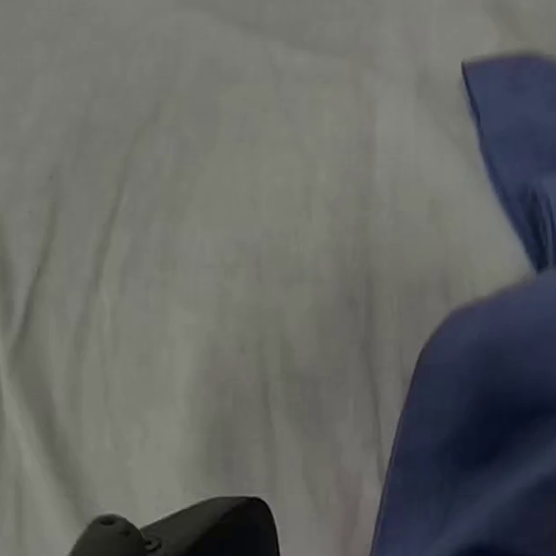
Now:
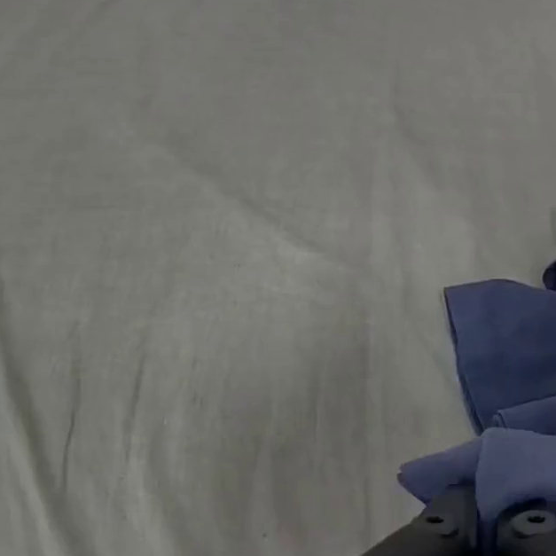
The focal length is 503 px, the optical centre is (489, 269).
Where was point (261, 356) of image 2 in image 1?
[250, 157]
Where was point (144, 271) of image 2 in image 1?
[131, 101]
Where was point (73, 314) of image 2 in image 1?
[56, 156]
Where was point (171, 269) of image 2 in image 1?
[160, 93]
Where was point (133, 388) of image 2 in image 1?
[110, 212]
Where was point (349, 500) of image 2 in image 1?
[347, 302]
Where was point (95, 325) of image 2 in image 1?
[77, 160]
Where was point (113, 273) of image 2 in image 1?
[100, 110]
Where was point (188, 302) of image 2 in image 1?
[175, 119]
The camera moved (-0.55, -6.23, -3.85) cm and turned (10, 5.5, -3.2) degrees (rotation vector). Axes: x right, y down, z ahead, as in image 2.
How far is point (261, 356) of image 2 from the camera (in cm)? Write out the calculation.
Same point in image 1: (250, 157)
Lens distortion: too large to triangulate
Depth ≈ 22.7 cm
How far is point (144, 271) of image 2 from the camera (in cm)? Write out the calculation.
Same point in image 1: (131, 101)
Lens distortion: too large to triangulate
Depth ≈ 23.8 cm
